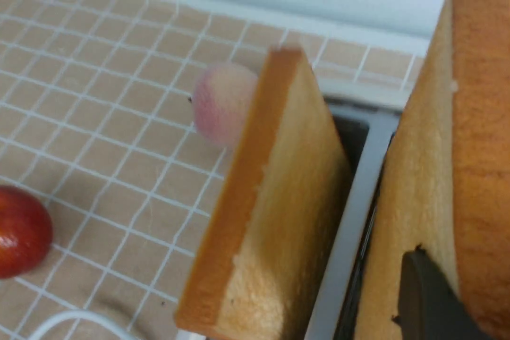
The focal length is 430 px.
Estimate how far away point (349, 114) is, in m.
0.239
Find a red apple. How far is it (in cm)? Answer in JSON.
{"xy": [12, 233], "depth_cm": 36.9}
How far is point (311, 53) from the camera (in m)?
0.491
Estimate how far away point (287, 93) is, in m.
0.153
